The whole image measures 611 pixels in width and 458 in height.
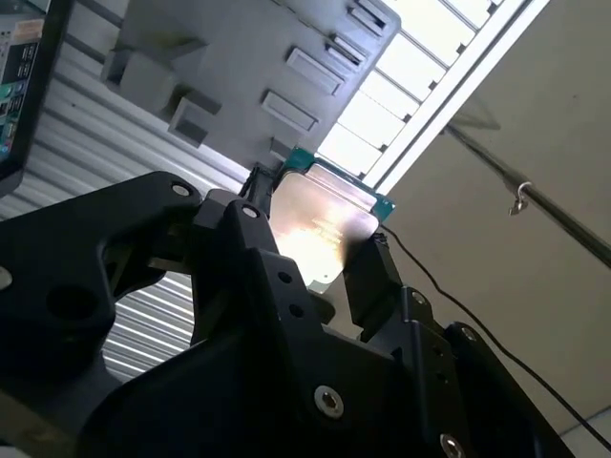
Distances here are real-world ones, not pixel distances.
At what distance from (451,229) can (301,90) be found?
1.196 m

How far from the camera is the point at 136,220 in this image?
3.36 inches

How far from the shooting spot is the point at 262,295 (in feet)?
0.256

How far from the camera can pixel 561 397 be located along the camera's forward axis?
6.667 feet

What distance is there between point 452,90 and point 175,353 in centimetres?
52.8

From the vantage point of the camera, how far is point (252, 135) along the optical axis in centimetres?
39.9

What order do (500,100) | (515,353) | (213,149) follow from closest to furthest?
(213,149)
(500,100)
(515,353)

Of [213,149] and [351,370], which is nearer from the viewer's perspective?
[351,370]

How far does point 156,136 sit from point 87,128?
0.072m

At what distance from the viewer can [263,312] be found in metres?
0.075

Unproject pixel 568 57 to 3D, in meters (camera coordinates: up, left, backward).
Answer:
(0.525, -0.810, -1.147)

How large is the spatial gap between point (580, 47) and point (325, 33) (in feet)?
3.917

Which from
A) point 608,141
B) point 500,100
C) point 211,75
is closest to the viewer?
point 211,75

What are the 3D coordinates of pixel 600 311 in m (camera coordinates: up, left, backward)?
(-0.370, -1.311, -1.659)

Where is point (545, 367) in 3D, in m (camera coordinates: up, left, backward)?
(-0.698, -1.203, -1.867)

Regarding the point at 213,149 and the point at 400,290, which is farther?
the point at 213,149

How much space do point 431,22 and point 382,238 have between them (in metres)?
0.298

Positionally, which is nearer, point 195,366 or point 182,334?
point 195,366

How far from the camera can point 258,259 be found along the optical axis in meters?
0.086

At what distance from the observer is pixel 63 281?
2.48 inches

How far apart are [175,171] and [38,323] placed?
39.5 cm

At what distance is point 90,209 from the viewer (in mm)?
81

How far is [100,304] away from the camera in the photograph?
6.4 cm
